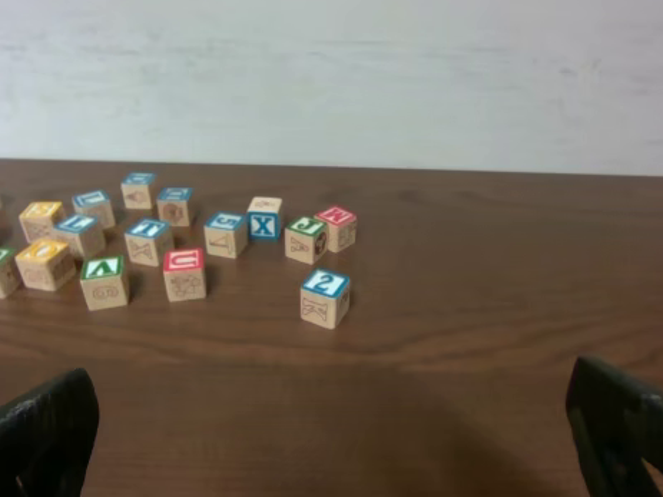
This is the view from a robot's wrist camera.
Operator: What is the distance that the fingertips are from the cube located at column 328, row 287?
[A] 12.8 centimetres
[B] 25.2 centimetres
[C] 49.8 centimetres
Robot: [B]
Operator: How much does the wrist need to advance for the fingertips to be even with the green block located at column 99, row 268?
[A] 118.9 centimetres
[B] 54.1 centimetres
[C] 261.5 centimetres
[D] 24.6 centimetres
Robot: [D]
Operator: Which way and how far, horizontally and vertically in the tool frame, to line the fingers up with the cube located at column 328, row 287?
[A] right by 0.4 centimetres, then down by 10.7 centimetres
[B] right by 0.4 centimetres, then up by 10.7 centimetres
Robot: [A]
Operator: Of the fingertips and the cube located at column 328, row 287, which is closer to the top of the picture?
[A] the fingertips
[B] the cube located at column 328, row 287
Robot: [B]
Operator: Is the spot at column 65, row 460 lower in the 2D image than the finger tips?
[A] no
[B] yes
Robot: [B]
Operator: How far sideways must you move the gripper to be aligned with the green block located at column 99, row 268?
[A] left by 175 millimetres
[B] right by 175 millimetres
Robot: [A]
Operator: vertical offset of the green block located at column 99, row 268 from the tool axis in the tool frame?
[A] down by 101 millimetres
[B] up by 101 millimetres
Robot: [A]
